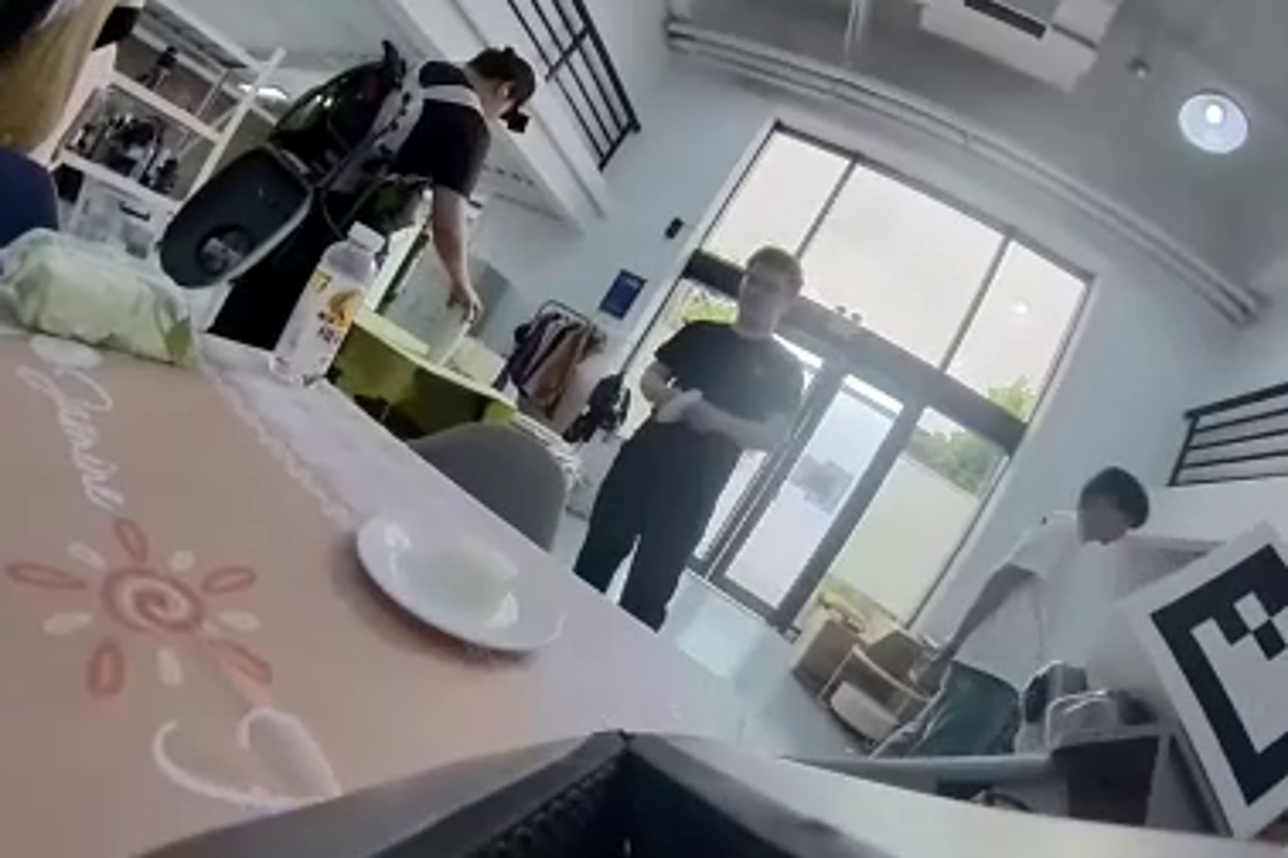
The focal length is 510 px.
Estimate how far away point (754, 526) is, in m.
4.355
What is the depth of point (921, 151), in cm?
380.7
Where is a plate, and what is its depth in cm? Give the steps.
Location: (458, 583)
Endpoints: (358, 534), (556, 633)
Apparent size = √((556 - 358)² + (633 - 534)²) = 221 px
Real size ≈ 15.0 cm
Depth = focal length × real size / apparent size = 510 × 15.0 / 221 = 34.6 cm
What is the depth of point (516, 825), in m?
0.070
